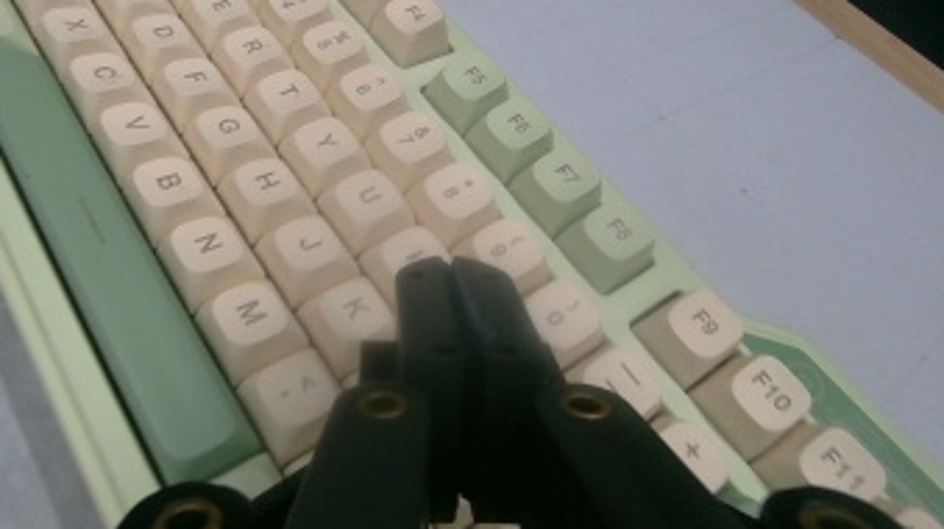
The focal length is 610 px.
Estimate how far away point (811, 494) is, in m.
0.06
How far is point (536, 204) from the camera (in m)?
0.15
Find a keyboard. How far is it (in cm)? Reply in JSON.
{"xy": [235, 132], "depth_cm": 14.4}
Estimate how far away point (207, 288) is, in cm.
12.3
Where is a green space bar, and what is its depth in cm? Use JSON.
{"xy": [199, 438], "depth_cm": 10.7}
